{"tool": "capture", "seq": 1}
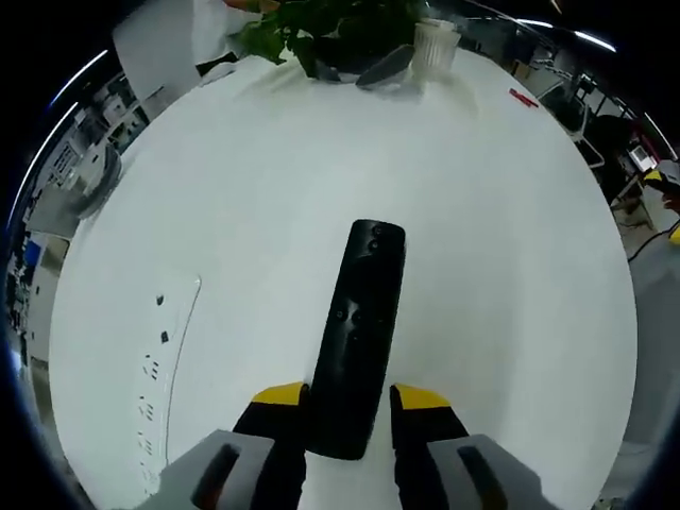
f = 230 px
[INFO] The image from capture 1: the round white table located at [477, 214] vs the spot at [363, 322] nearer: the spot at [363, 322]
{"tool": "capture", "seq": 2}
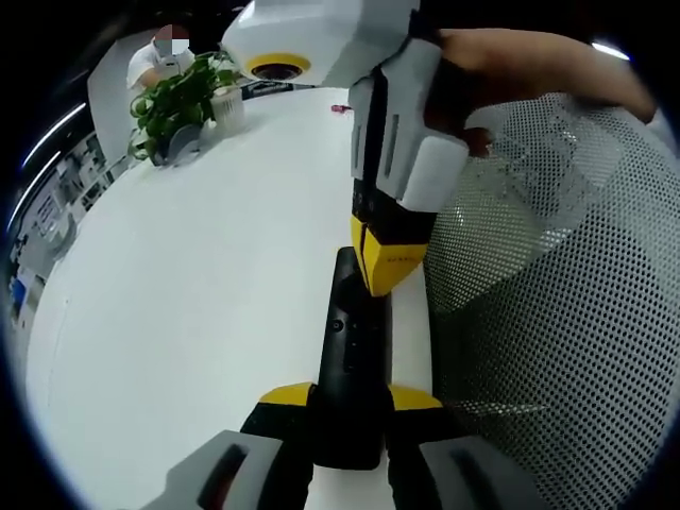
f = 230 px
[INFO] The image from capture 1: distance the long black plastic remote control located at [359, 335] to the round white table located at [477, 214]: 15 centimetres
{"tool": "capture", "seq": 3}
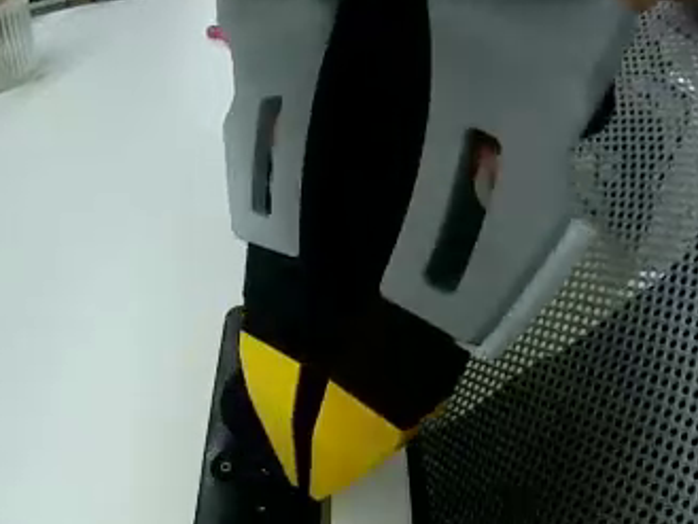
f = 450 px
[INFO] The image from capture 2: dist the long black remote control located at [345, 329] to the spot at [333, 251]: 8 centimetres
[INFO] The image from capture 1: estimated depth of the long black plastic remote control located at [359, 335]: 12 centimetres
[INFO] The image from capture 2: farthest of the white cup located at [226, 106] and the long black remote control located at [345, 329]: the white cup
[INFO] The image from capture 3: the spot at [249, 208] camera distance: 10 centimetres
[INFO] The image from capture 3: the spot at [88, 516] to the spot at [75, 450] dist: 3 centimetres
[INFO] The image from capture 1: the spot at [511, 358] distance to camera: 13 centimetres
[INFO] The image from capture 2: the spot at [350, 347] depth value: 13 centimetres
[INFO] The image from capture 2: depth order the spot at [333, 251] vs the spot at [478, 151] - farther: the spot at [333, 251]
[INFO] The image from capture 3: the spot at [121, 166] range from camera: 27 centimetres
